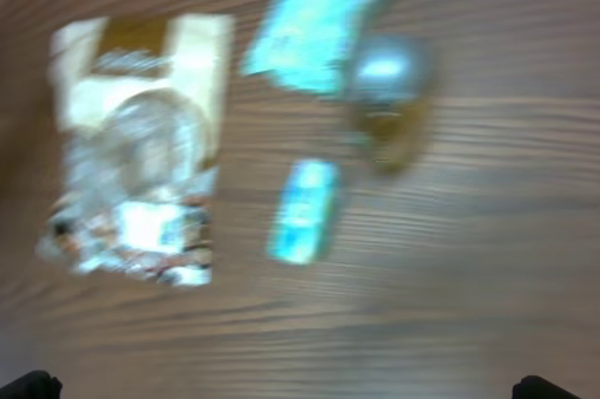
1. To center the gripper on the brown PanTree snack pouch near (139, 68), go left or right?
Relative to the gripper, the brown PanTree snack pouch near (139, 68) is on the left.
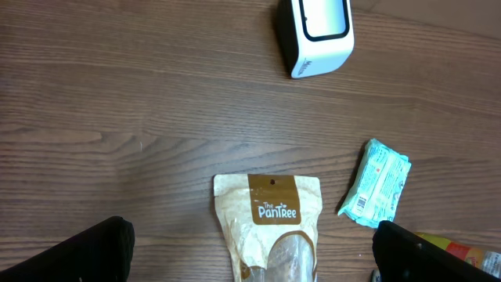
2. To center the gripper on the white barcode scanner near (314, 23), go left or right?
Relative to the gripper, the white barcode scanner near (314, 23) is on the right.
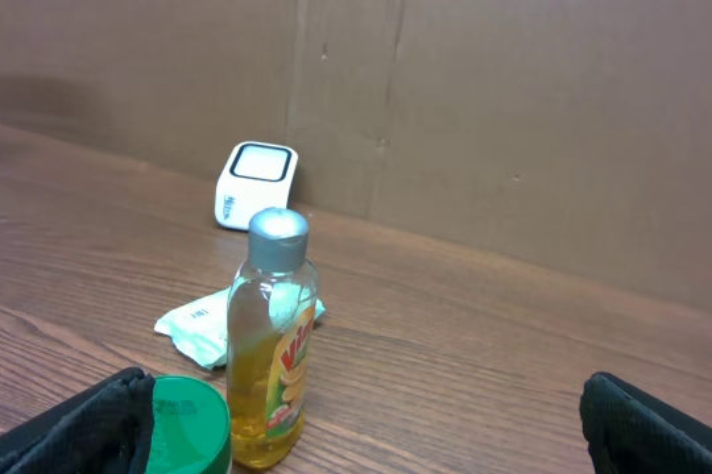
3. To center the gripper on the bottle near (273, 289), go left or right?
Relative to the gripper, the bottle near (273, 289) is on the left.
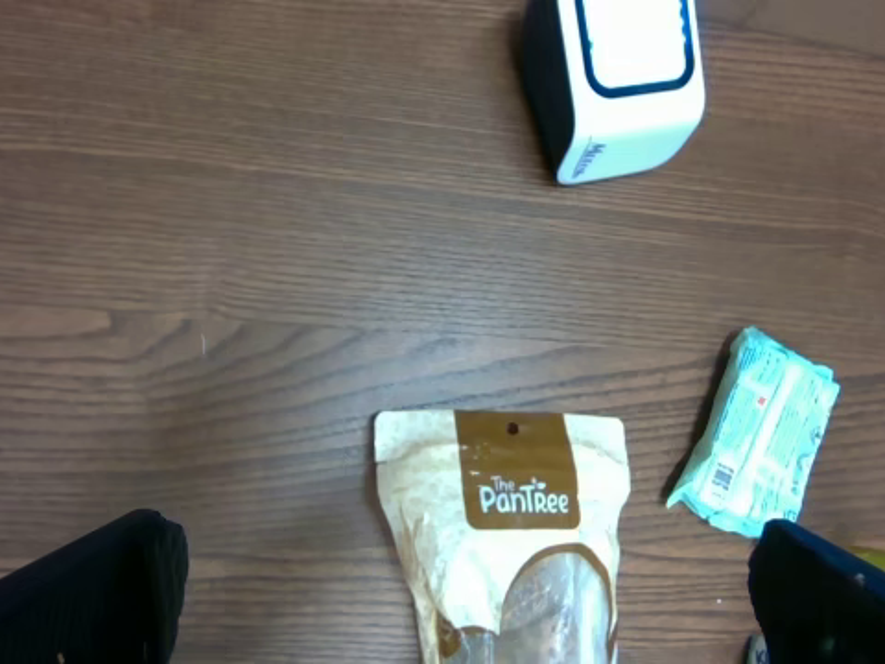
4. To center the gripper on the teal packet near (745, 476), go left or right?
Relative to the gripper, the teal packet near (745, 476) is on the right.
